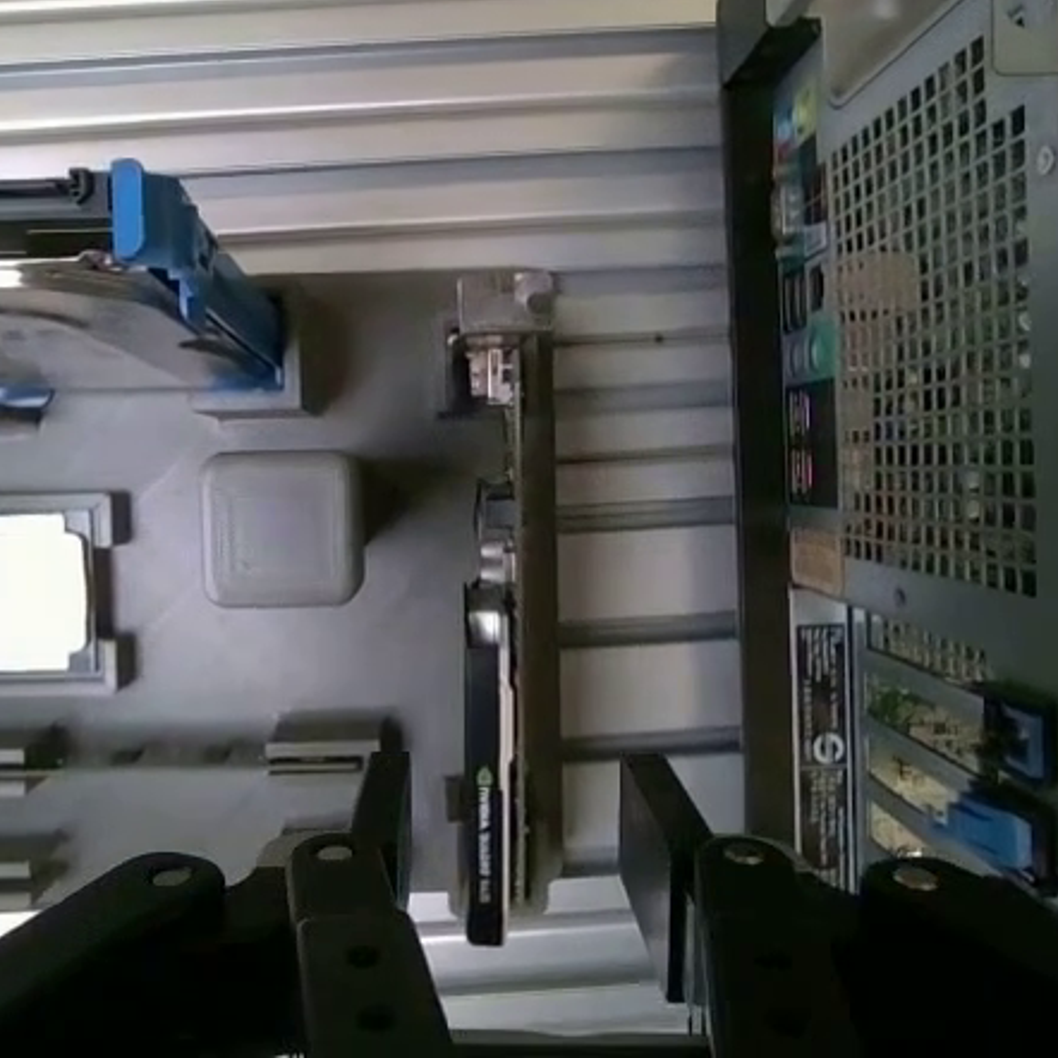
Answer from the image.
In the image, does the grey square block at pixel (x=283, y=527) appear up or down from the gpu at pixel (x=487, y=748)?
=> Up
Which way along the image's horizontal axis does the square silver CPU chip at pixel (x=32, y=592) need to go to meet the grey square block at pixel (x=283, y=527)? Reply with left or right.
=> Right
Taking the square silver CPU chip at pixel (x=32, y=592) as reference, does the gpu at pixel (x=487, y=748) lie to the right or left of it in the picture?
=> Right
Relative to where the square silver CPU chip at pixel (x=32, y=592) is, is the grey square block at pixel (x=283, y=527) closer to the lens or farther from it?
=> Closer
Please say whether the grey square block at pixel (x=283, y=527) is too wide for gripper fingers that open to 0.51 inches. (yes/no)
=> Yes
